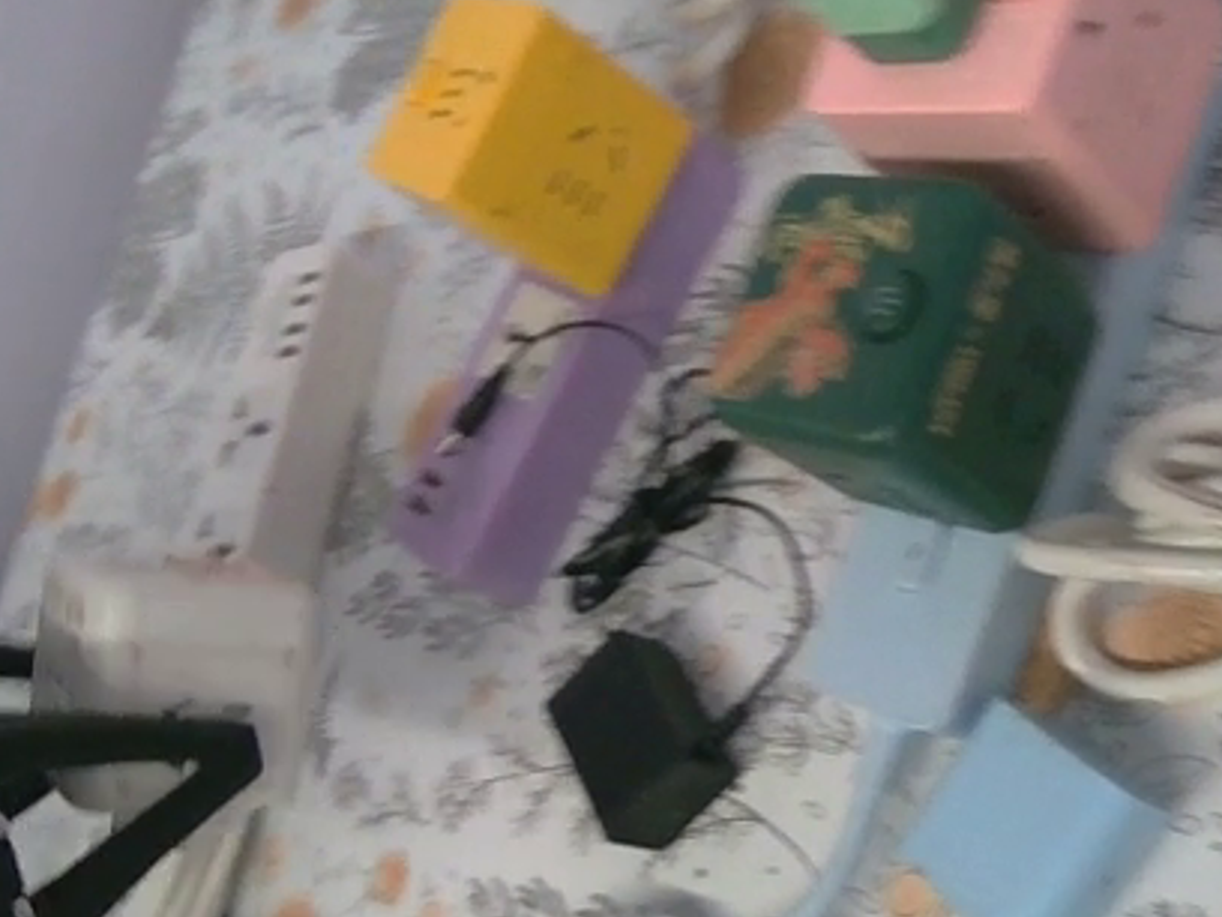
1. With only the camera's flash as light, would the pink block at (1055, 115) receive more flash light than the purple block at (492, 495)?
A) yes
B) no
A)
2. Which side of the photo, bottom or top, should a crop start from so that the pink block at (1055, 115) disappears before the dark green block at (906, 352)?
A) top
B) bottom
A)
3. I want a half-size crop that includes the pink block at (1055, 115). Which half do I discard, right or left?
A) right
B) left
B)
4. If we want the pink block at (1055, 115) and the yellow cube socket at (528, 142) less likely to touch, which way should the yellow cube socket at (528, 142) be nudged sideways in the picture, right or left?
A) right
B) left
B)
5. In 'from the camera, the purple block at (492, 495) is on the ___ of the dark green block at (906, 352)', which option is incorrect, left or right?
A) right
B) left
A)
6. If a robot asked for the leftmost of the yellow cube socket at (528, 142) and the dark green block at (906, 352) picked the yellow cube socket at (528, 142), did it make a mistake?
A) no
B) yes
A)
